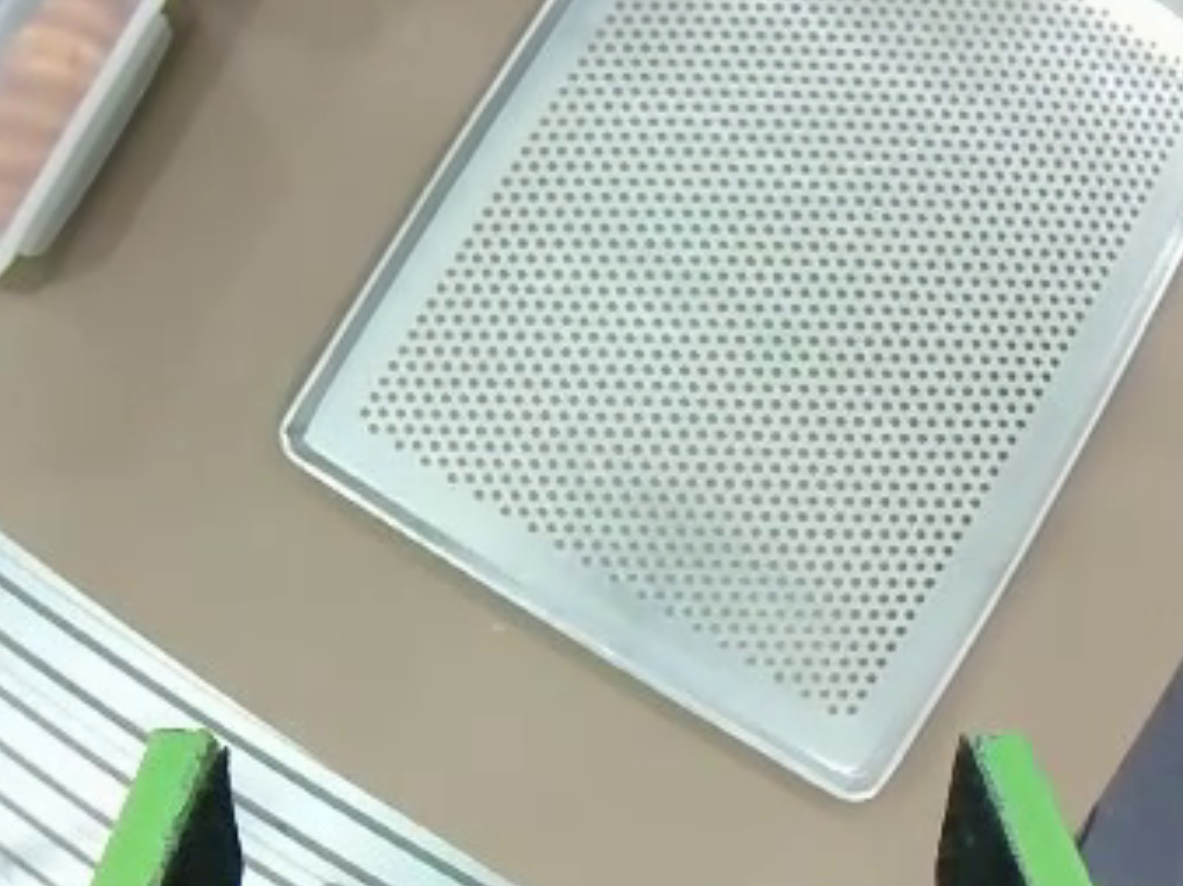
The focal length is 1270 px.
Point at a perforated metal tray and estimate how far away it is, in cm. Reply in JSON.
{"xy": [792, 239], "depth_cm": 55.3}
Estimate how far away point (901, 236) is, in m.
0.550
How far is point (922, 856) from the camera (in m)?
0.532
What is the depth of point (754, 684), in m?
0.539
